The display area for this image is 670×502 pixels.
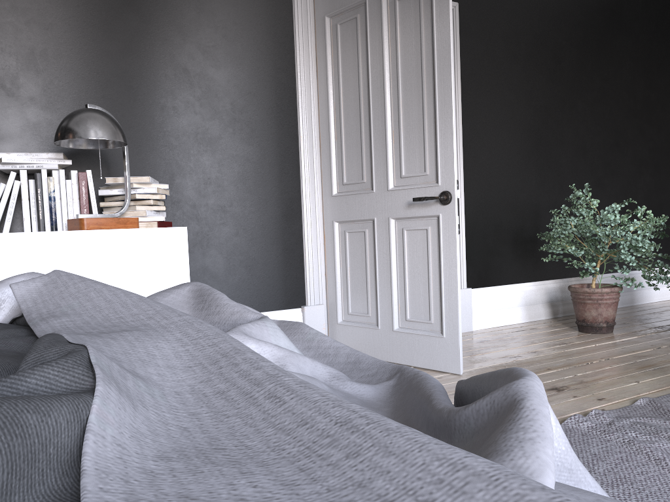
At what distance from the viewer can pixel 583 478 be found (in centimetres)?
64

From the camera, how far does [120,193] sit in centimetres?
301

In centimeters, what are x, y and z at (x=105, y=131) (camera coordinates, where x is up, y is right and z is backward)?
(59, -104, -262)

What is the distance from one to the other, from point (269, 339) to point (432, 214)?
2.50m

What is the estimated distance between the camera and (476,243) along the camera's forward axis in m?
4.61

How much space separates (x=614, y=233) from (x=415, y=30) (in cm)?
196

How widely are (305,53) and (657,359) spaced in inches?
114

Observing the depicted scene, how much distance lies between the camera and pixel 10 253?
2.49 metres

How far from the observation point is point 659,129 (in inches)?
224

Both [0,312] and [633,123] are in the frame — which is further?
[633,123]

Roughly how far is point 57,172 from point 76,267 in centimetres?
57

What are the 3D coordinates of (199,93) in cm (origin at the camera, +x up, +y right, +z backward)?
(102, -82, -352)

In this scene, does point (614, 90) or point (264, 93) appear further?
point (614, 90)

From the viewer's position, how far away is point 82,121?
259cm

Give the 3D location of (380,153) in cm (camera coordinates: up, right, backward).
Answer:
(66, 28, -353)

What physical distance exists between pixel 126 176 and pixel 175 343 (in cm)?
236

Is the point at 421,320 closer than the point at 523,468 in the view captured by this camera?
No

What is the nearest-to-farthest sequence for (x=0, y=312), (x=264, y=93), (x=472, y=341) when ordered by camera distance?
(x=0, y=312) → (x=264, y=93) → (x=472, y=341)

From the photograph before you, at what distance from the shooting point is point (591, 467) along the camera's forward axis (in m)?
1.95

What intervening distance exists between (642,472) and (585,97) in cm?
412

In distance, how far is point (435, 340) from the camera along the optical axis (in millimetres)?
3325

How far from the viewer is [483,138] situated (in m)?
4.61

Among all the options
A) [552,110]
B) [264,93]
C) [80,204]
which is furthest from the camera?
[552,110]
